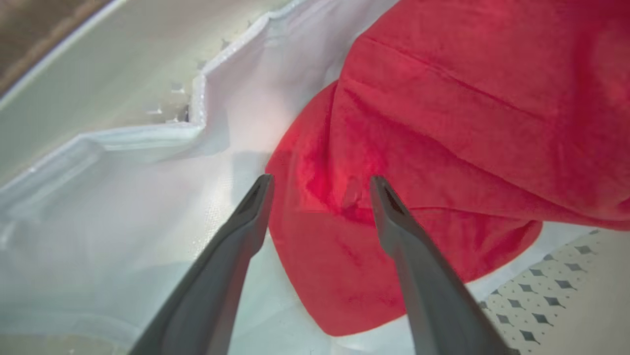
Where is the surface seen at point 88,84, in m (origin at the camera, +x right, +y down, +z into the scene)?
(-0.191, -0.087, 0.190)

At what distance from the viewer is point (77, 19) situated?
189mm

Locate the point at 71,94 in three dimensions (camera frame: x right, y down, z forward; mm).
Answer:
(-210, -79, 191)

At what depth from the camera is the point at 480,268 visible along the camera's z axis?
0.15 metres

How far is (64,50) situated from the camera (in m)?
0.19

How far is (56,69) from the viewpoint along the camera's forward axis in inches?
7.47

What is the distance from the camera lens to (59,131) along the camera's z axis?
7.49 inches

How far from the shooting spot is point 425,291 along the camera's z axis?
0.214 ft

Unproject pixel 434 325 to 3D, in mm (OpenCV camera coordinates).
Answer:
(29, 34, 58)

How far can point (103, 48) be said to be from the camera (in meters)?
0.19

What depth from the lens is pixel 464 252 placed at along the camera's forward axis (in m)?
0.15

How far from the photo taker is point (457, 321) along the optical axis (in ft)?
0.19
